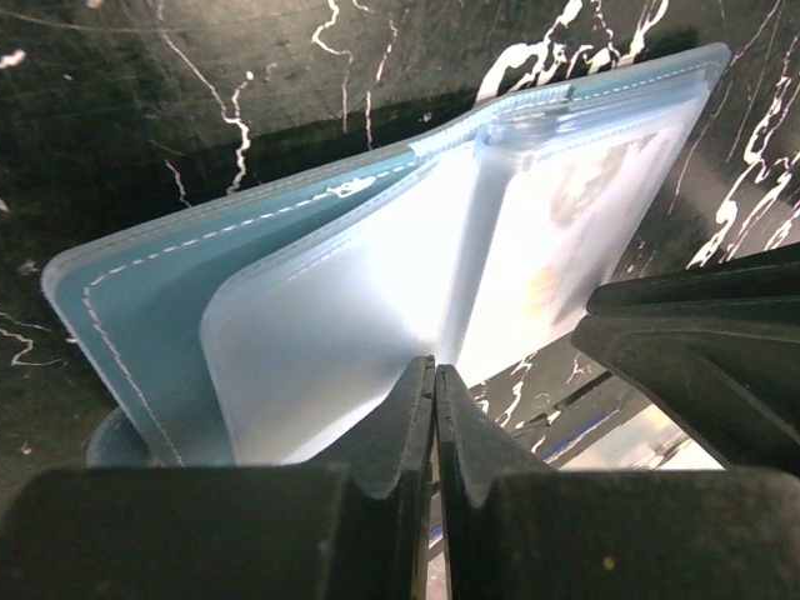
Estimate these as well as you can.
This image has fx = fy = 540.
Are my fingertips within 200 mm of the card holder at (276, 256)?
Yep
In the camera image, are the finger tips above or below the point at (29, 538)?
Above
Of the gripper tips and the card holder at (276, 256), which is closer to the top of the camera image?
The card holder at (276, 256)
